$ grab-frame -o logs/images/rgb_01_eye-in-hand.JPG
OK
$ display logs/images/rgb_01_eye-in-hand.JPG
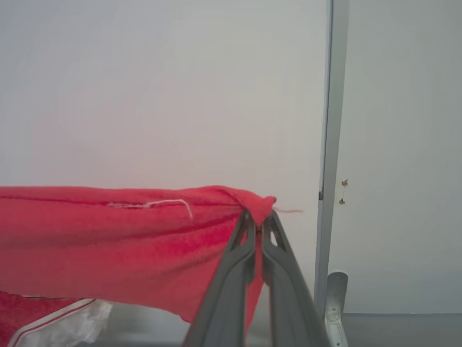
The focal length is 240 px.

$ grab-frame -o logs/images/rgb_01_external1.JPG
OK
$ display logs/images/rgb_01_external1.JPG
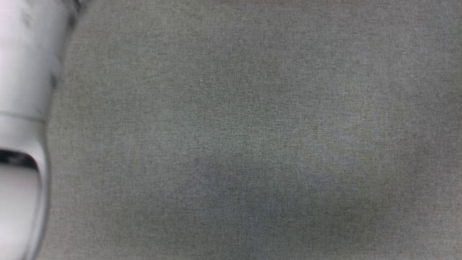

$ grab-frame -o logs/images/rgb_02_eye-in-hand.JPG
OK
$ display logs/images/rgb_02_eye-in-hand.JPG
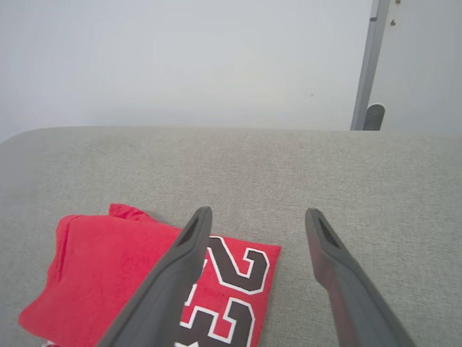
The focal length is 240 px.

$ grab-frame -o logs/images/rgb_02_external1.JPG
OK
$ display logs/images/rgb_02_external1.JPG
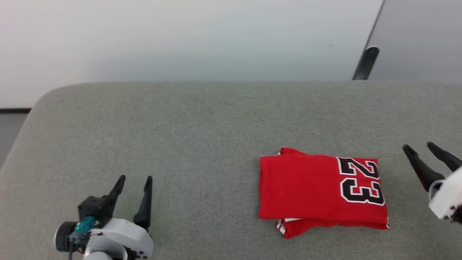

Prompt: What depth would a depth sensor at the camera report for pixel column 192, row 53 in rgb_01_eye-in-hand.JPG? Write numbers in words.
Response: thirty-eight centimetres

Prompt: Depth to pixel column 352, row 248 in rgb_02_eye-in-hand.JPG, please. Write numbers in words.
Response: twenty-three centimetres

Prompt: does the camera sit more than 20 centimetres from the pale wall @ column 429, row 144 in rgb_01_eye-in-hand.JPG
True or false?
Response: true

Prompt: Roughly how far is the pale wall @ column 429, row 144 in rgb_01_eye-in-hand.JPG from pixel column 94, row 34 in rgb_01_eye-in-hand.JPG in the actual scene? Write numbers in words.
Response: sixty-two centimetres

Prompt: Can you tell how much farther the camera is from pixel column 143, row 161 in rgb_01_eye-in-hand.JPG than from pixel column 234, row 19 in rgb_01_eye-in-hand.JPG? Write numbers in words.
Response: seven centimetres

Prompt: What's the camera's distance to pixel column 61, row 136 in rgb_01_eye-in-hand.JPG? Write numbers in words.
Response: forty-four centimetres

